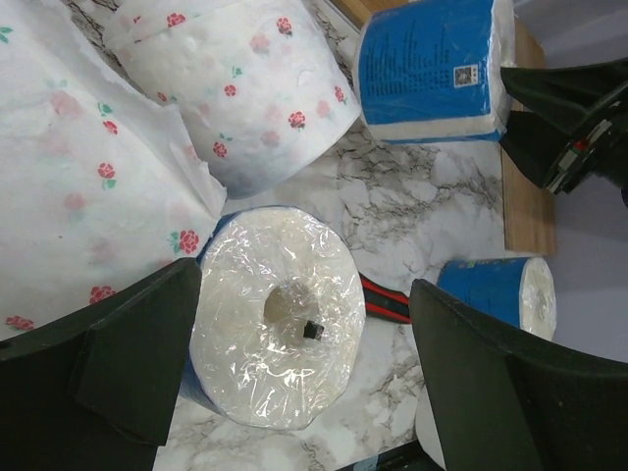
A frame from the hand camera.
depth reading for point x=531, y=89	28.8 centimeters
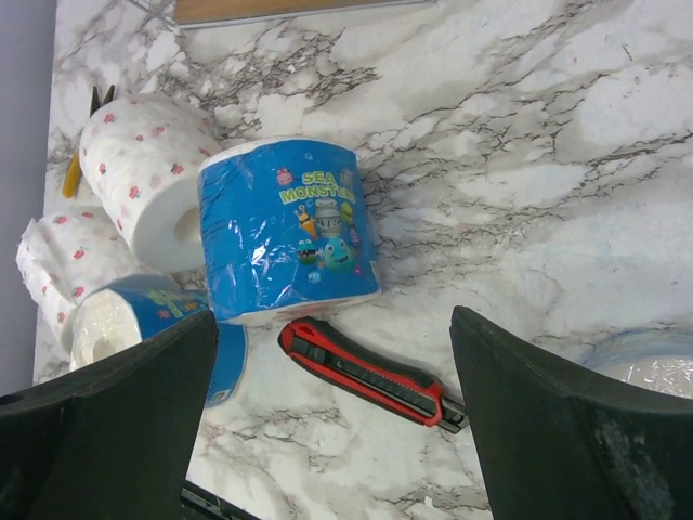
depth reading for point x=261, y=378	37.8 centimeters
